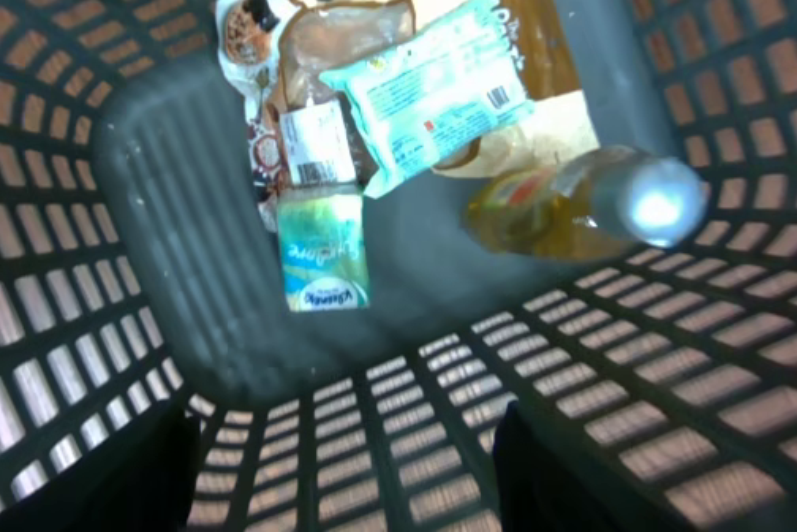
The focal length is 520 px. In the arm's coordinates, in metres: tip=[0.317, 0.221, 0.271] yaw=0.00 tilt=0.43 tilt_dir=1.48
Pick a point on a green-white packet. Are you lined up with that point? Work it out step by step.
Green-white packet: at (324, 250)
Going straight down, the gripper lands at: (313, 293)
Offset right in the image ≈ 0.007 m
Offset up in the image ≈ 0.027 m
Image right, in the arm's axes = (cos(yaw), sin(yaw)) = (cos(0.00), sin(0.00)) = (1.000, 0.000)
Image up, in the arm's axes = (-sin(yaw), cos(yaw)) = (0.000, 1.000)
Move = offset right × image right + offset up × image up = 0.007 × (1.000, 0.000) + 0.027 × (0.000, 1.000) = (0.007, 0.027) m
Target = tip + move = (0.317, 0.221) + (0.007, 0.027) = (0.324, 0.248) m
Distance to move = √(0.007² + 0.027²) = 0.028 m
Lined up (within 0.02 m)? 0.028 ≥ 0.02, so no
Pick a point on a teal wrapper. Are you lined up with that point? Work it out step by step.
Teal wrapper: at (443, 89)
Going straight down, the gripper lands at: (313, 293)
Offset right in the image ≈ 0.073 m
Offset up in the image ≈ 0.120 m
Image right, in the arm's axes = (cos(yaw), sin(yaw)) = (cos(0.00), sin(0.00)) = (1.000, 0.000)
Image up, in the arm's axes = (-sin(yaw), cos(yaw)) = (0.000, 1.000)
Move = offset right × image right + offset up × image up = 0.073 × (1.000, 0.000) + 0.120 × (0.000, 1.000) = (0.073, 0.120) m
Target = tip + move = (0.317, 0.221) + (0.073, 0.120) = (0.390, 0.341) m
Distance to move = √(0.073² + 0.120²) = 0.140 m
Lined up (within 0.02 m)? 0.140 ≥ 0.02, so no
